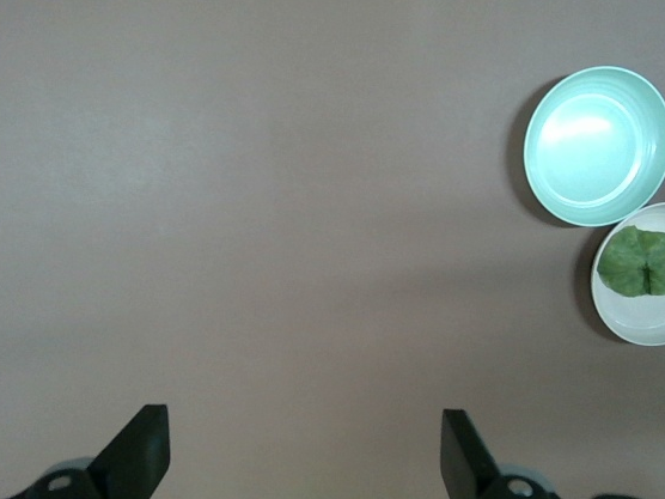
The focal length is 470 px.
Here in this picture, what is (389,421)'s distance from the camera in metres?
0.647

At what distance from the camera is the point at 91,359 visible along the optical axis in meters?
0.604

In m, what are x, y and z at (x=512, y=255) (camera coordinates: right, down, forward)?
(0.243, 0.008, 0.623)

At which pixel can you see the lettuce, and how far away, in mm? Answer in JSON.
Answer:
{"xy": [642, 265], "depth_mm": 612}

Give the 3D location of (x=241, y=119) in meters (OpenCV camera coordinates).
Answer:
(-0.112, -0.160, 0.573)

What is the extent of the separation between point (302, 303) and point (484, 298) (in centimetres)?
24.9

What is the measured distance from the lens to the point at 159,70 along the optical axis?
0.558 metres

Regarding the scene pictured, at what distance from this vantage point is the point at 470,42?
578mm

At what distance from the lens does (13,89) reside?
549 mm

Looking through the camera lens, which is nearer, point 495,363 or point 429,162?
point 429,162

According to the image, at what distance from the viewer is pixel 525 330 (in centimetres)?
64.1

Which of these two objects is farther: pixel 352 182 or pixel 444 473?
pixel 352 182

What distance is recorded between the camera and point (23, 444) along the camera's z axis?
615 mm

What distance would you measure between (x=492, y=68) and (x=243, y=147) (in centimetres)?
32.8

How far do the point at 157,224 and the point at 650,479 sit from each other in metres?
0.808

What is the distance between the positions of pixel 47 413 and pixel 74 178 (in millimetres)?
314

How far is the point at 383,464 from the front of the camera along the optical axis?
656 mm

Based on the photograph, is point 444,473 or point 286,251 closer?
point 444,473
